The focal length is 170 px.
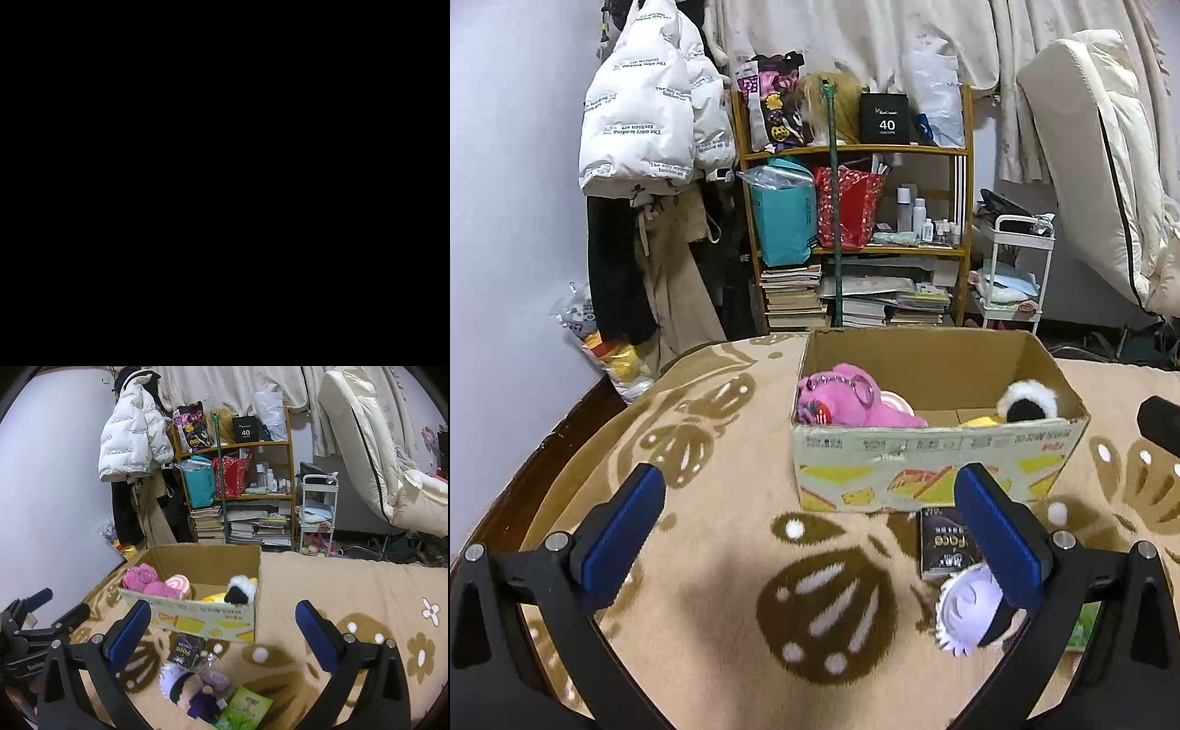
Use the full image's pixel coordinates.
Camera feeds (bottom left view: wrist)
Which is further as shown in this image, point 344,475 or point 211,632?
point 344,475

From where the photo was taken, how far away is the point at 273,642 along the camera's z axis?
0.877ft

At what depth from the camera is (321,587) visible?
13.75 inches

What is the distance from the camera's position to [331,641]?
61 mm

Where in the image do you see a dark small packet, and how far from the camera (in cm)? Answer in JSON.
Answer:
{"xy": [184, 649], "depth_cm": 25.9}

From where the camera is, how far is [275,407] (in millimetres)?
685

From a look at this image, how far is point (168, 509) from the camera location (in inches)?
46.79

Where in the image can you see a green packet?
(243, 709)

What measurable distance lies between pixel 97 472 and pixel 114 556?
2.229 feet

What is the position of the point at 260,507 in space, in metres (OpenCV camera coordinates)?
(0.248, -0.291, 1.103)

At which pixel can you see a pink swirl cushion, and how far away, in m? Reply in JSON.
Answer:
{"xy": [179, 586], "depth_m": 0.338}

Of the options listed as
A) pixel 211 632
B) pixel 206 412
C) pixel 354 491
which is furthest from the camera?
pixel 354 491

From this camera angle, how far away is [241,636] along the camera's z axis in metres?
0.260

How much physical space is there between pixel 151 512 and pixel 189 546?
2.915ft

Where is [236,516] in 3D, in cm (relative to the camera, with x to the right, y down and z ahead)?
(8.4, -23.2, 112.2)

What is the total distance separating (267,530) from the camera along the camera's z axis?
3.706 ft

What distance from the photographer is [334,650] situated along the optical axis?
5.6cm

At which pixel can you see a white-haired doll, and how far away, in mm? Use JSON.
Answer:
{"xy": [188, 688], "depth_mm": 174}

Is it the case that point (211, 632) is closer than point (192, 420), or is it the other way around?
point (211, 632)

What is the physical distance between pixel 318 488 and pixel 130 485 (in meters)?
1.096

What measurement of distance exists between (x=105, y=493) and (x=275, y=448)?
4.257 feet
